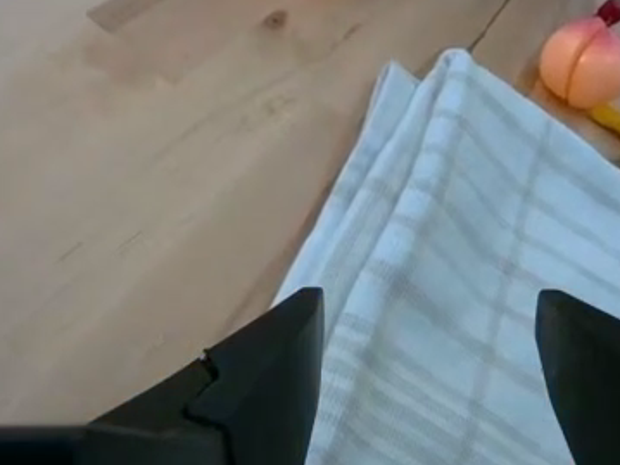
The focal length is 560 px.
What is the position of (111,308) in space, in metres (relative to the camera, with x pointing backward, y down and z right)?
(-0.188, 0.024, -0.062)

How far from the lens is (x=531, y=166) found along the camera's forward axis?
0.247 metres

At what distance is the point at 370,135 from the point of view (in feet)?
0.764

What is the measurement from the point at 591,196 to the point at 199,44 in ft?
0.634

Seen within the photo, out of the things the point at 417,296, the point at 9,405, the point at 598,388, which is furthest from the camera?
the point at 417,296

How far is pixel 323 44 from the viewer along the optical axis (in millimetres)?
273

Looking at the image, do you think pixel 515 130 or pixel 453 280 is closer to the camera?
pixel 453 280

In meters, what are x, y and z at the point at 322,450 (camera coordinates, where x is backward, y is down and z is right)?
(-0.160, 0.061, 0.004)

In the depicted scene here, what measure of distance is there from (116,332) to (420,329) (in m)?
0.099

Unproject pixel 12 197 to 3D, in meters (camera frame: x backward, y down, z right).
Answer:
(-0.192, -0.011, -0.094)

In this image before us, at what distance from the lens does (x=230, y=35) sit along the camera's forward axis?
252 mm

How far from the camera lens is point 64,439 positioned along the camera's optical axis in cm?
3.8

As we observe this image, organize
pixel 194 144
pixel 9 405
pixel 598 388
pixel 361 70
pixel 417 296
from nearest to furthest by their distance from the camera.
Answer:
pixel 598 388
pixel 9 405
pixel 417 296
pixel 194 144
pixel 361 70

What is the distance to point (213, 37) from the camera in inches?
9.79

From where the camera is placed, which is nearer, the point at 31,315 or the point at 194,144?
the point at 31,315

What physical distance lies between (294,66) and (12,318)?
0.504 ft

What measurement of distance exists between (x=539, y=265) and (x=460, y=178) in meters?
0.053

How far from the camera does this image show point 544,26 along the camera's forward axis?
1.183 feet

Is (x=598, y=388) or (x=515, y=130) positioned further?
(x=515, y=130)

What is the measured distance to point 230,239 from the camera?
0.213 meters

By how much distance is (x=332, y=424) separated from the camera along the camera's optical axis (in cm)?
16.5

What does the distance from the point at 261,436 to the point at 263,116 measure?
0.186 metres

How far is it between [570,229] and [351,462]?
0.490 ft
